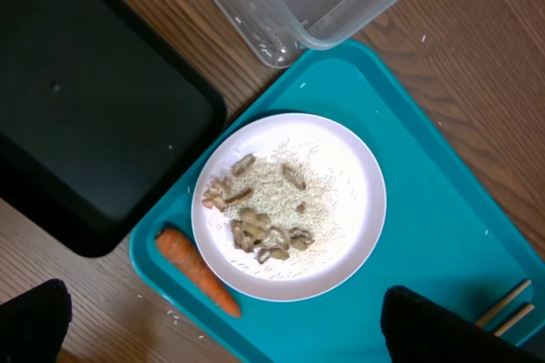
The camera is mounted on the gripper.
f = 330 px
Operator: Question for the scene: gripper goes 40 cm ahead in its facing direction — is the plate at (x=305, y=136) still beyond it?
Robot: no
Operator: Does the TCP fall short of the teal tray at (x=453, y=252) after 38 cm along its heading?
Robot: no
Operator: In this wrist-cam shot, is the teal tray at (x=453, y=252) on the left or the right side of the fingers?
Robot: Right, I think.
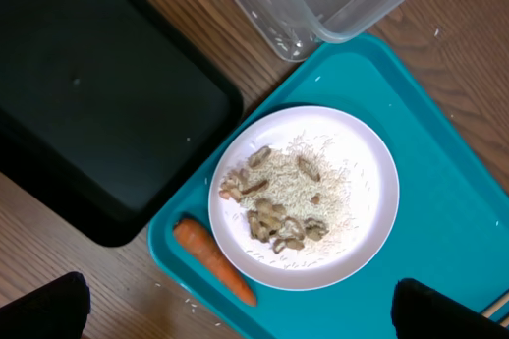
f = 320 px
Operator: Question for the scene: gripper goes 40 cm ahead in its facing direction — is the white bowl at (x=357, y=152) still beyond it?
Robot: no
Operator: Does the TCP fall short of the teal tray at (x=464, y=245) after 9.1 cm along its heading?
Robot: yes
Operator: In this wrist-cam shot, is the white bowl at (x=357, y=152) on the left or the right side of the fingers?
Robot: Right, I think.
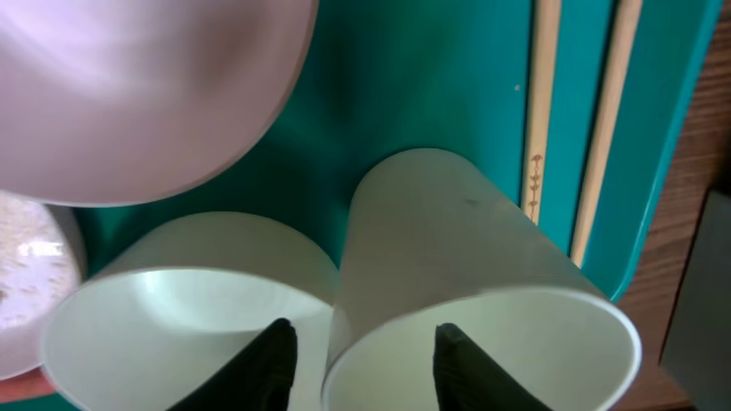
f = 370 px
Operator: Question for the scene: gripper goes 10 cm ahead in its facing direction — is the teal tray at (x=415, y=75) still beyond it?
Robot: no
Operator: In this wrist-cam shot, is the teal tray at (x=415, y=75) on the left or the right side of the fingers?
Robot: Right, I think.
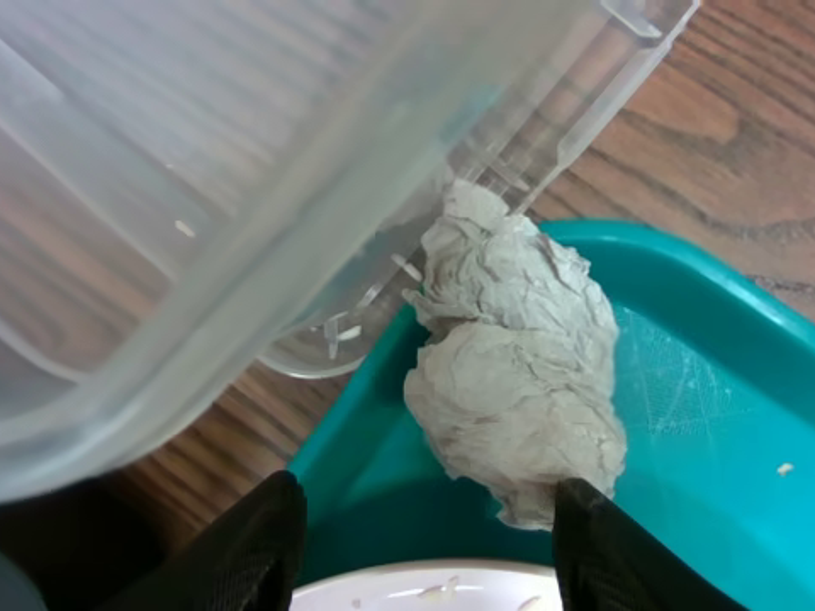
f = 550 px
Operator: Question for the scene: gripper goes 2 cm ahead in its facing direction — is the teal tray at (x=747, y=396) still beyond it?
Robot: yes
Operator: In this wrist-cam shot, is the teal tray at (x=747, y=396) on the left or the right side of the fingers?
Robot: Right, I think.
